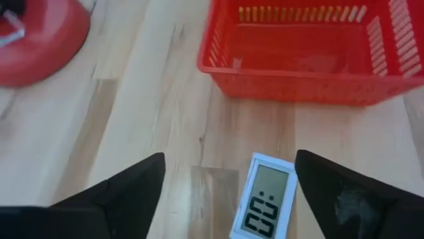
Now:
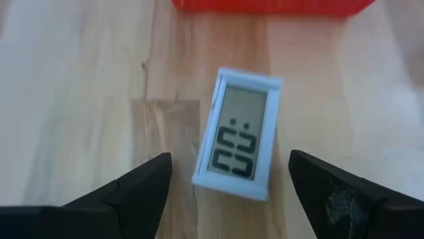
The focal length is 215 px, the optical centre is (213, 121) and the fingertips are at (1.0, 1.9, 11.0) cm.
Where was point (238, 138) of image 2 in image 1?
[265, 206]
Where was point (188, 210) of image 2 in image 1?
out of view
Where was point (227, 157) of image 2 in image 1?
[255, 220]
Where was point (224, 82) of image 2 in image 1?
[256, 164]
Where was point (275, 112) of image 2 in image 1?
[293, 189]
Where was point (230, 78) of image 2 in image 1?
[262, 161]
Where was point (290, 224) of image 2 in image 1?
out of view
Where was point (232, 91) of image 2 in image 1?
[262, 169]
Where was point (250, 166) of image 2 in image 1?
[272, 229]
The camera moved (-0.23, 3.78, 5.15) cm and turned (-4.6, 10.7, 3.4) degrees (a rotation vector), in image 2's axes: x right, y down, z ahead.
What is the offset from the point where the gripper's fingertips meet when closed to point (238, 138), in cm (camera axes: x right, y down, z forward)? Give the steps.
Match in image 1: (265, 206)
Lens distortion: small
With the camera's turn undone = (265, 206) rotated by (4.6, -10.7, -3.4) degrees = (227, 183)
Disparity in y = 183 - 138 = 45 px
Pixels from centre = 183 - 121 = 62 px
Depth = (focal length * move down - pixels from centre * move ahead) / disparity = (215 * 3.78 - 62 * 5.15) / 45 = (812.7 - 319.3) / 45 = 493.4 / 45 = 11.0 cm
Right of the camera = (x - centre x) * depth / focal length = (238 - 213) * 11.0 / 215 = 1.3 cm
Down from the camera = (y - centre y) * depth / focal length = (138 - 121) * 11.0 / 215 = 0.9 cm
Offset = (right, down, depth) - fingertips = (1.3, 0.9, 11.0) - (1.0, 1.9, 11.0) = (0.3, -1.0, 0.0) cm
If I closed now, would that point be between the fingertips? yes
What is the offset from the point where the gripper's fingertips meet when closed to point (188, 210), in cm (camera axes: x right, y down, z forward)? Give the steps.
Match in image 1: out of view, so can't triangulate
Estimated depth: about 10.9 cm
Right of the camera = (x - centre x) * depth / focal length = (188 - 213) * 10.9 / 215 = -1.3 cm
Down from the camera = (y - centre y) * depth / focal length = (210 - 121) * 10.9 / 215 = 4.5 cm
Offset = (right, down, depth) - fingertips = (-1.3, 4.5, 10.9) - (1.0, 1.9, 11.0) = (-2.3, 2.6, -0.1) cm
If I closed now, would that point be between the fingertips? no
